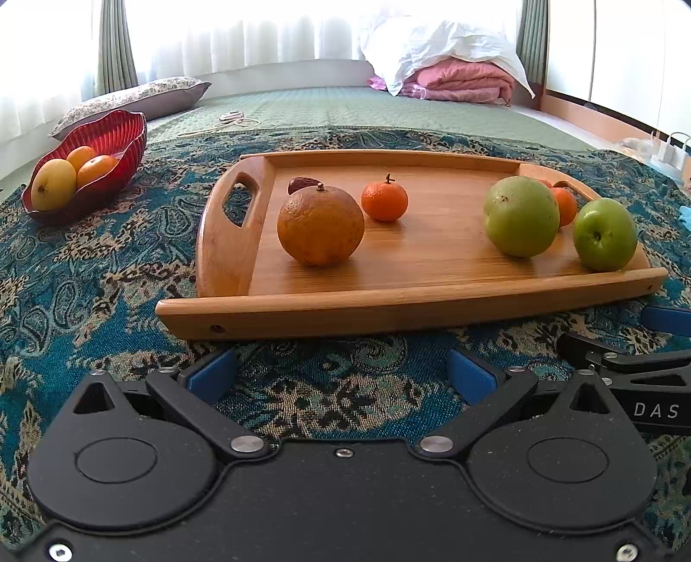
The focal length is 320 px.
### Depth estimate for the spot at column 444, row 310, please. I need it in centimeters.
15.6 cm.

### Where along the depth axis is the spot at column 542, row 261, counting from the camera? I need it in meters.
0.213 m.

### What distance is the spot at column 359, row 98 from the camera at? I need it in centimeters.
107.3 cm.

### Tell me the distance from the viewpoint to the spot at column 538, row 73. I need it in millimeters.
1260 mm.

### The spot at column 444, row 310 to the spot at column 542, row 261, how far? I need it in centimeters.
11.9 cm.

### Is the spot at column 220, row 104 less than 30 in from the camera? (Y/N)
N.

